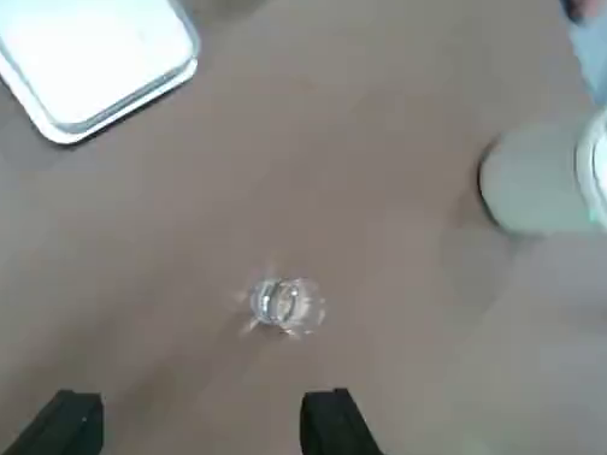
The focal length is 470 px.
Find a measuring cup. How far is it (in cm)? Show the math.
Location: (288, 306)
Endpoints: (287, 278), (287, 334)
Size in the image = 334 − 278 = 56 px
True size ≈ 5.7 cm
Distance = focal length × true size / size in the image = 470 × 5.7 / 56 = 47.8 cm
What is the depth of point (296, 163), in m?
0.48
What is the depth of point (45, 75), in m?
0.35
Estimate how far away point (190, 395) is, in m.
0.43
